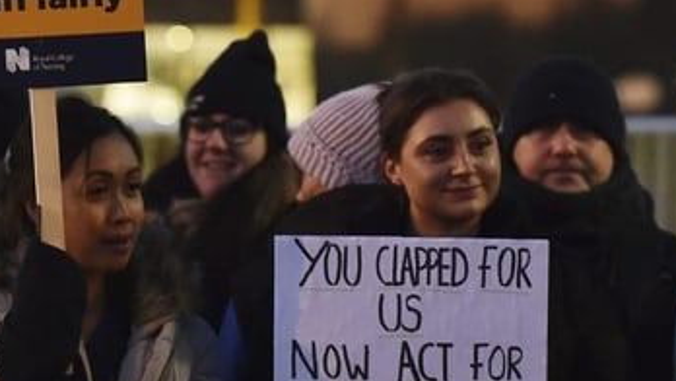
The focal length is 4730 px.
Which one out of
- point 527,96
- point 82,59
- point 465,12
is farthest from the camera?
point 465,12

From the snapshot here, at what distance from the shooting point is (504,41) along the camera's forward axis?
123ft

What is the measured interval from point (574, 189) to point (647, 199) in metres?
0.27

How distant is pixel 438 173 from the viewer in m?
10.9

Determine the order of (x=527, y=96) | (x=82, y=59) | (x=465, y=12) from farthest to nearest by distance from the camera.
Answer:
1. (x=465, y=12)
2. (x=527, y=96)
3. (x=82, y=59)

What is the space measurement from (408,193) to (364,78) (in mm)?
26129

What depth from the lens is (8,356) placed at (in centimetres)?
996

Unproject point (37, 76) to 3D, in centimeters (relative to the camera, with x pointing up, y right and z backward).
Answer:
(25, -66, -1040)

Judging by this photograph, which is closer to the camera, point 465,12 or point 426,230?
point 426,230

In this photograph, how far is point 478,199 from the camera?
10.9 metres

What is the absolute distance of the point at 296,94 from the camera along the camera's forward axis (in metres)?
36.9

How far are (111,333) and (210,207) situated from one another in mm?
3134

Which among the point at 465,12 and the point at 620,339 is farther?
the point at 465,12

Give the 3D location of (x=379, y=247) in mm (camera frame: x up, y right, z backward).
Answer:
(-130, 95, -10743)

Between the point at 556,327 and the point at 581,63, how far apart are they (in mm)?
2903

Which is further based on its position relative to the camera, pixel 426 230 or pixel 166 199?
pixel 166 199

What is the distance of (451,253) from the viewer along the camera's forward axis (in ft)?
35.2

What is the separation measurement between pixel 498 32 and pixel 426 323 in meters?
26.9

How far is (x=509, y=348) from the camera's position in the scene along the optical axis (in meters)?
10.6

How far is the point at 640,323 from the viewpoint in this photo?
11.3 m

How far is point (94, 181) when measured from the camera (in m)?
10.7

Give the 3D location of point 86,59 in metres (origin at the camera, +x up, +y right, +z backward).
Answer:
(0.29, -0.55, -10.43)

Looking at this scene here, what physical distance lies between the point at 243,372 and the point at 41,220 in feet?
3.85
